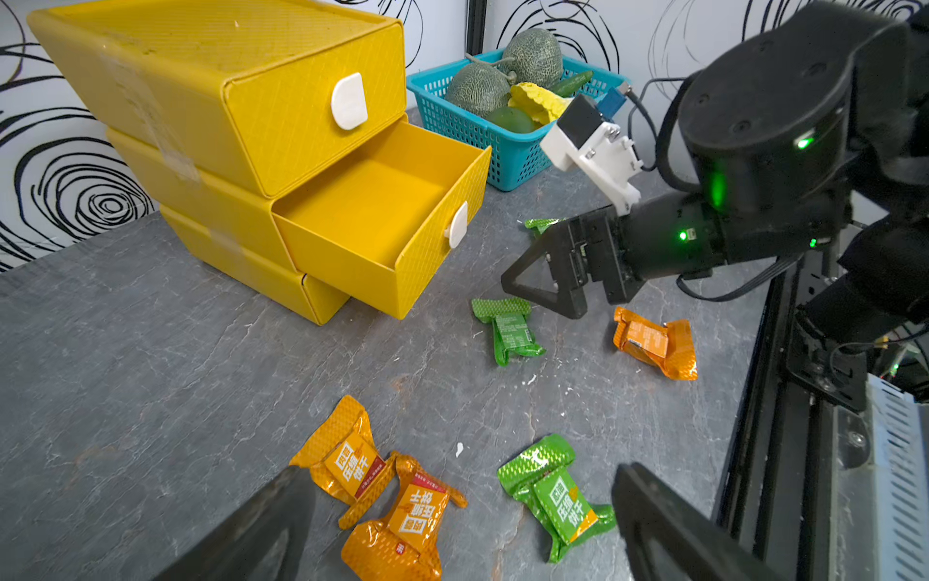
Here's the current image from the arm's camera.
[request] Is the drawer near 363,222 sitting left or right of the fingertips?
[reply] Left.
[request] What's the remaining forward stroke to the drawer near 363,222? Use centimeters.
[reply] 27.0 centimeters.
